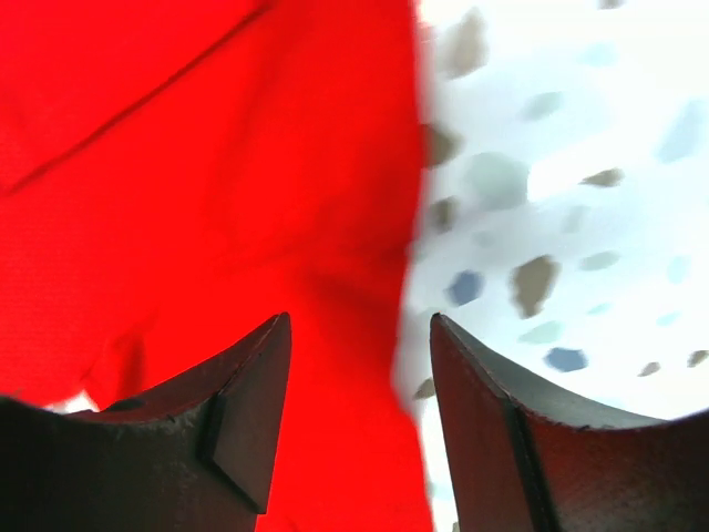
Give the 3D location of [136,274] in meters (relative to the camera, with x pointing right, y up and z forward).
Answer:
(-0.108, -0.001, 0.206)

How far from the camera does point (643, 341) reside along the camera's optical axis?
166mm

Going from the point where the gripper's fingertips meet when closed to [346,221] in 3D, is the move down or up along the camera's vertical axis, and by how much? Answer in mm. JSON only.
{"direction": "up", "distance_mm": 38}

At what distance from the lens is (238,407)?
0.087 metres

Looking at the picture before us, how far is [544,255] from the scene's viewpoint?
0.160 m

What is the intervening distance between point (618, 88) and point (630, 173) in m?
0.028

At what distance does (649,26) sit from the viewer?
0.412 feet

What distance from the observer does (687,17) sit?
0.123m

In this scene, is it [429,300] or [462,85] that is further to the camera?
[429,300]

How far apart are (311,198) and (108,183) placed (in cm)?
9.3

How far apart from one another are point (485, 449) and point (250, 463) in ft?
0.167

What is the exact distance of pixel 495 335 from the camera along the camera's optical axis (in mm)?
178

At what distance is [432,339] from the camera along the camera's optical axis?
0.146m

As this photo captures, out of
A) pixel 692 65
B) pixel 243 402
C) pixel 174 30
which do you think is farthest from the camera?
pixel 174 30

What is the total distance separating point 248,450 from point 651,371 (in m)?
0.158

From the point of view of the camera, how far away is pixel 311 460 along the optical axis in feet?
0.762

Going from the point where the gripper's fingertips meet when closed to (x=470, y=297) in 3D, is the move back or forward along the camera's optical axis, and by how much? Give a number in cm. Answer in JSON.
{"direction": "forward", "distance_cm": 2.4}

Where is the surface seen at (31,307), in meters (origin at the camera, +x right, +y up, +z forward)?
(-0.178, -0.019, 0.231)

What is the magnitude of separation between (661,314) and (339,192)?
0.421ft

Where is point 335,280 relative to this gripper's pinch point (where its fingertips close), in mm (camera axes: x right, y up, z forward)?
(-10, 15, 34)

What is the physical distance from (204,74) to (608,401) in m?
0.205

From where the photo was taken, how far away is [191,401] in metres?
0.076

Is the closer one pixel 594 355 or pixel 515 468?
pixel 515 468

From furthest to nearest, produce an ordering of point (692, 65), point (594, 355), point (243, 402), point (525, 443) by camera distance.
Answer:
point (594, 355) → point (692, 65) → point (243, 402) → point (525, 443)

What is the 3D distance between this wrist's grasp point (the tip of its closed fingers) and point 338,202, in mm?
50

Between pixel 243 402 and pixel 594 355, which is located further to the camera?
pixel 594 355

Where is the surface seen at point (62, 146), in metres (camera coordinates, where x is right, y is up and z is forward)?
(-0.128, 0.054, 0.184)
